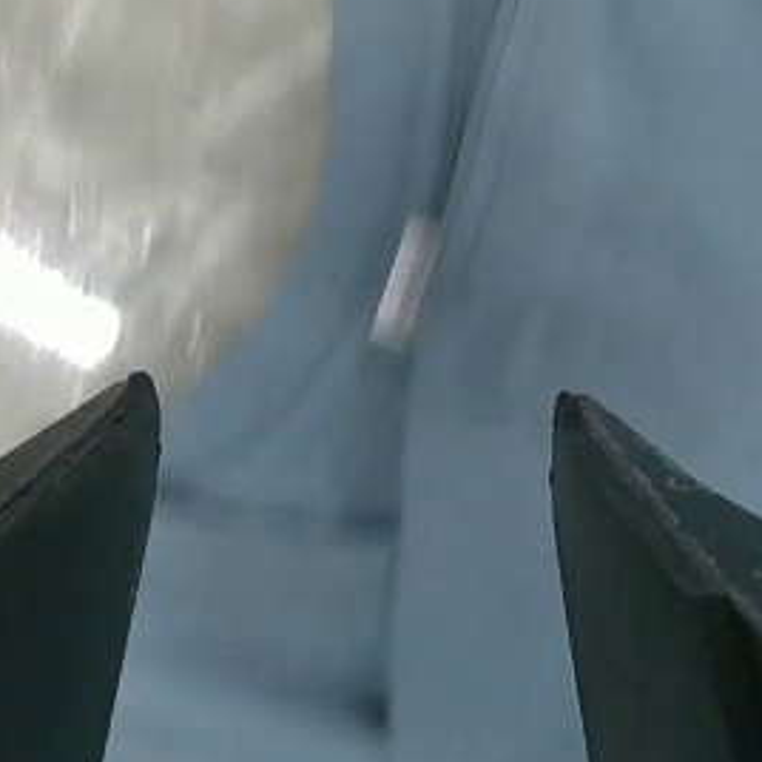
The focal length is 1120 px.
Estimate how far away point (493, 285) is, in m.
0.261
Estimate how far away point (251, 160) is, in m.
0.250
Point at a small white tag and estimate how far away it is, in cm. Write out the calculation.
Pixel: (410, 271)
Opposite edges: (387, 347), (425, 220)
Apparent size = √((425 − 387)² + (347 − 220)²) = 133 px
Physical size ≈ 3.1 cm
Depth = focal length × physical size / apparent size = 1120 × 3.1 / 133 = 26.1 cm
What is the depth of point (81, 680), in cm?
11.5
